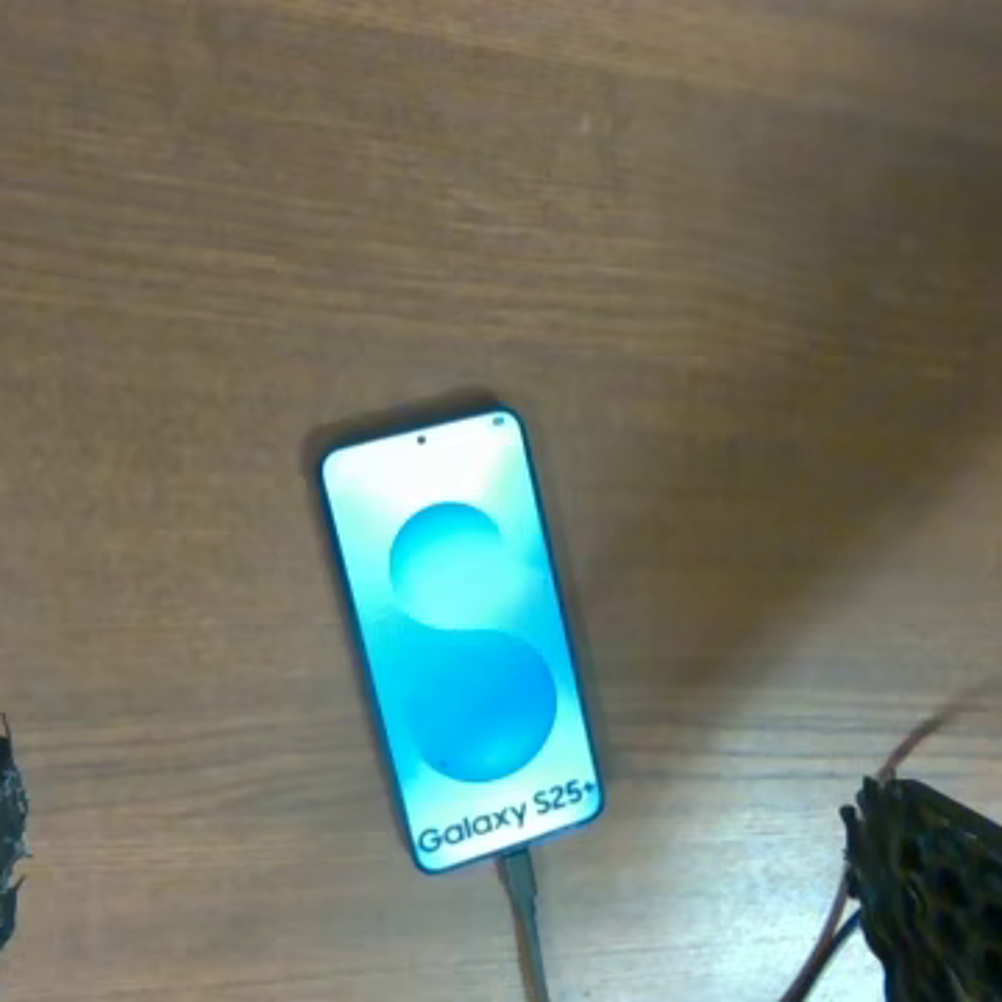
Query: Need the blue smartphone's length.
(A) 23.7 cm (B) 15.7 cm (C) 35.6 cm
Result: B
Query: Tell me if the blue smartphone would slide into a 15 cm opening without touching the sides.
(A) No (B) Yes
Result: B
